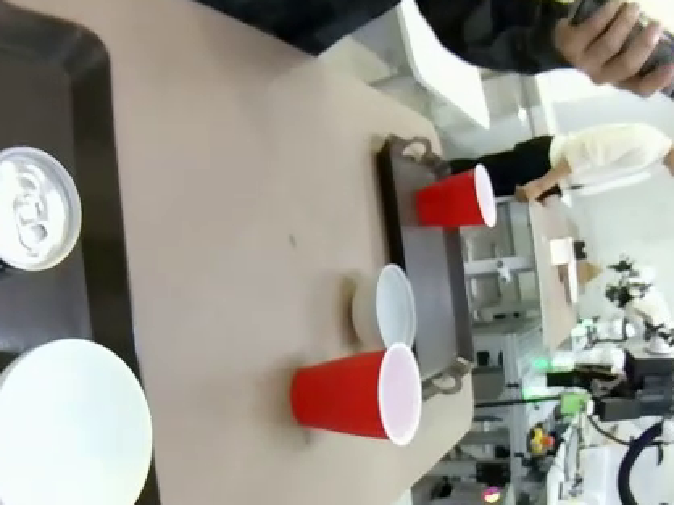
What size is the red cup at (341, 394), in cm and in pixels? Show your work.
Real size ≈ 13.7 cm
Opposite edges: (291, 394), (421, 394)
Size in the image = 421 − 291 = 130 px
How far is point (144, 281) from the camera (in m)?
0.456
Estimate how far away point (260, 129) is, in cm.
59.2
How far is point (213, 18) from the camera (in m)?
0.536
